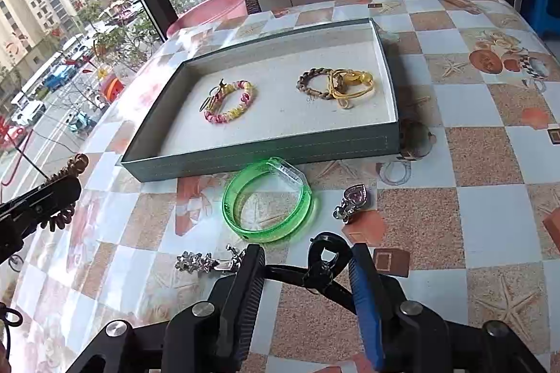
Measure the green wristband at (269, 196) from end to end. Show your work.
Real size ≈ 7.0 cm
Edge pixels: (242, 237), (290, 165)
Size in pixels = √((290 - 242)² + (237 - 165)²) = 87 px
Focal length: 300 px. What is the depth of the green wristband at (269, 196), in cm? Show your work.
Depth = focal length · real size / size in pixels = 300 · 7.0 / 87 = 24.1 cm
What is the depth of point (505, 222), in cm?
18.0
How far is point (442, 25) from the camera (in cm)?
35.2
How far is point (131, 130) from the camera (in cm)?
38.3
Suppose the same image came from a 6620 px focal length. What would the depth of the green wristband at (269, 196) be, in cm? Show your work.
Depth = focal length · real size / size in pixels = 6620 · 7.0 / 87 = 532.6 cm
